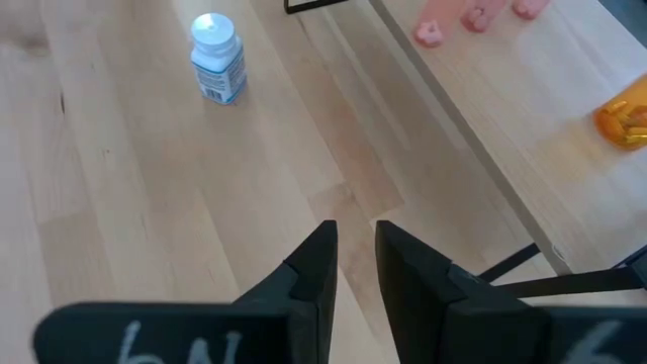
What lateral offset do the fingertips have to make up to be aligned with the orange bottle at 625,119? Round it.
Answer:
Estimate: 20 centimetres to the right.
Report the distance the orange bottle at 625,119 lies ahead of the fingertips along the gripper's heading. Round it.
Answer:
The orange bottle at 625,119 is 12 centimetres ahead.
